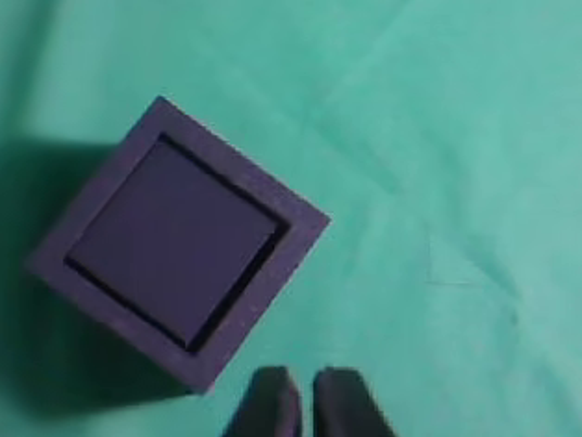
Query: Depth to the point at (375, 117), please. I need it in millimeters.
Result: Depth: 442mm.
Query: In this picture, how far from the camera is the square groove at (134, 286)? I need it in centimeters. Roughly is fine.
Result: It's about 34cm away.
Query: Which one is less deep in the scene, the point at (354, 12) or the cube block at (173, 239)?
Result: It's the cube block at (173, 239).
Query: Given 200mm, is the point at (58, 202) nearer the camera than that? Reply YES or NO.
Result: NO
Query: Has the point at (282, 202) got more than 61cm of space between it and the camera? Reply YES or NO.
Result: NO
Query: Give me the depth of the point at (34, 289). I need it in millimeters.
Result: Depth: 408mm.
